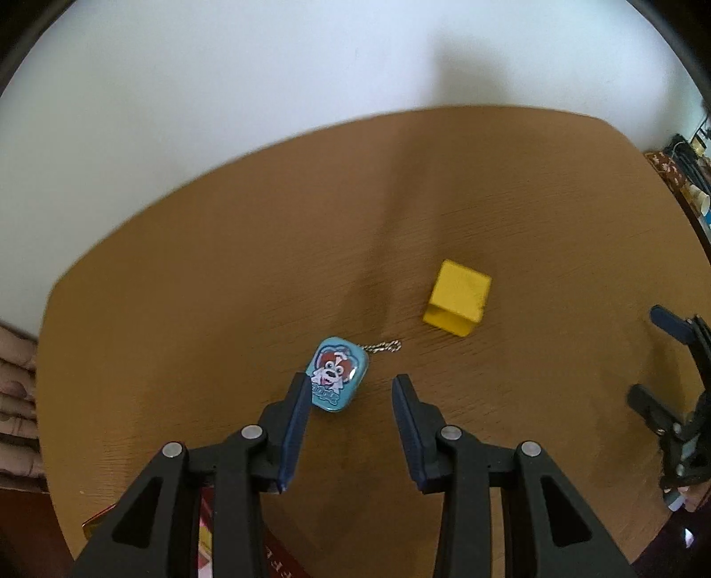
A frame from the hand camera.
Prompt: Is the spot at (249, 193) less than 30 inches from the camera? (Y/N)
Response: Y

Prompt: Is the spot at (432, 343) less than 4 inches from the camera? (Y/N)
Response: N

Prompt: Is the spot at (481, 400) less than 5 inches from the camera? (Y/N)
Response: N

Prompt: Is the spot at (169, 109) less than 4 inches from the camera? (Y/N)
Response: N

